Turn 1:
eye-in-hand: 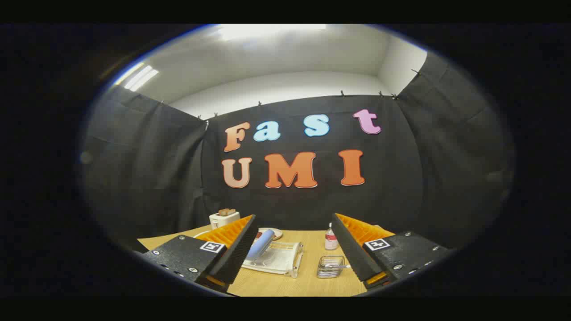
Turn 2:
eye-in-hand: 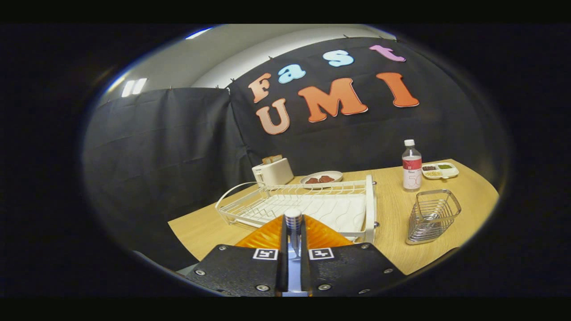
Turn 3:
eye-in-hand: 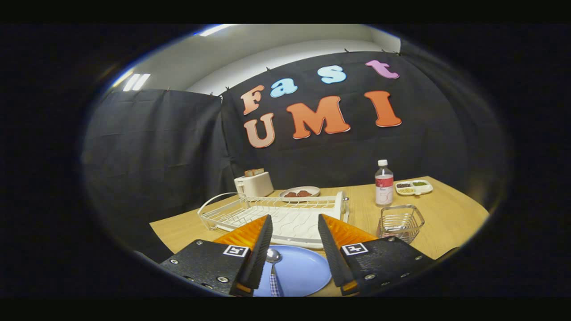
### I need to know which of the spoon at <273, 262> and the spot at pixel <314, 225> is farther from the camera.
The spot at pixel <314, 225> sits farther back.

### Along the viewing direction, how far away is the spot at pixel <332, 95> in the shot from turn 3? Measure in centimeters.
Its depth is about 73.9 centimeters.

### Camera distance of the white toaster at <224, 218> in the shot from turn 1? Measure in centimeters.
71.2 centimeters, roughly.

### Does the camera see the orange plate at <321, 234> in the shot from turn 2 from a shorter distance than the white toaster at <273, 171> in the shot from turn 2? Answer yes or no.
yes

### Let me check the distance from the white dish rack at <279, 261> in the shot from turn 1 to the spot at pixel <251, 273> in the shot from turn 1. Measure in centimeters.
Best guess: 12.4 centimeters.

